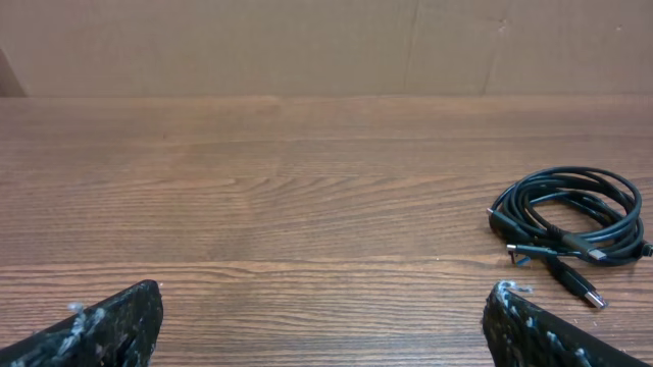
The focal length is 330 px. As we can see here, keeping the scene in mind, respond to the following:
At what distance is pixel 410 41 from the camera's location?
1.790 ft

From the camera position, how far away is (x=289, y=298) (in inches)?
10.05

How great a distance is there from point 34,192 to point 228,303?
11.07 inches

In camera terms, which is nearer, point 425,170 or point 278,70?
point 425,170

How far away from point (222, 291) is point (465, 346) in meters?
0.183

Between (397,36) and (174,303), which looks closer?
(174,303)

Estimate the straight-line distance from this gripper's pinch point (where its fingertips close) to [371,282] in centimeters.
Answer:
18.1

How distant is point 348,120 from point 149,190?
0.289 m

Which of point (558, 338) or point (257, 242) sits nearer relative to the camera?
point (558, 338)

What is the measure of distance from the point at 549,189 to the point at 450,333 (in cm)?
20.7

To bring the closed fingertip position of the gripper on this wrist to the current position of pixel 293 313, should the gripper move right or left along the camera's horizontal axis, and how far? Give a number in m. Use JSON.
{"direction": "left", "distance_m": 0.025}

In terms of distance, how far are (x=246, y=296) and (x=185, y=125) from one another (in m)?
0.326

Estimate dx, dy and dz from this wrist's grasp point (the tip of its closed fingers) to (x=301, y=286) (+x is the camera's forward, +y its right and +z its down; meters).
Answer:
(0.169, -0.020, 0.048)

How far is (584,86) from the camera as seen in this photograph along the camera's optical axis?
0.598 meters

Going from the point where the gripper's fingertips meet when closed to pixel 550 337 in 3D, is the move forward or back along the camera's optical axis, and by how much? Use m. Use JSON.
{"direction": "back", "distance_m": 0.026}

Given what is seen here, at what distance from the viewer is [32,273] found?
27.1 cm

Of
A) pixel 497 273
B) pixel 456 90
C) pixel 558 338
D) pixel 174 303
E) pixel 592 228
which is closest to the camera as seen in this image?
pixel 558 338

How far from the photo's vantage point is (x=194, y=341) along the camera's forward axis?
0.227 meters

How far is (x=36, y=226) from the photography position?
1.034 ft

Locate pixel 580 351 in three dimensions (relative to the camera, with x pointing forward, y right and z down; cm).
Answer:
(6.2, 4.7, 3.1)

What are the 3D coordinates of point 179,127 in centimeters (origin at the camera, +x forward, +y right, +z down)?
(48.6, -21.9, -8.4)

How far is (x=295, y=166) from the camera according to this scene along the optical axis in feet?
1.327

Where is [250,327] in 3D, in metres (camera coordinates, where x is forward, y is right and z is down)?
(0.236, -0.055, 0.102)

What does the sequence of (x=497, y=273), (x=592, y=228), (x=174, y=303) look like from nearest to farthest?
(x=174, y=303)
(x=497, y=273)
(x=592, y=228)

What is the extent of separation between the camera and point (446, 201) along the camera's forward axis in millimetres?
351

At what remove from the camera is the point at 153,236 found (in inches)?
12.12

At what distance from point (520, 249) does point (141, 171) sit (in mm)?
408
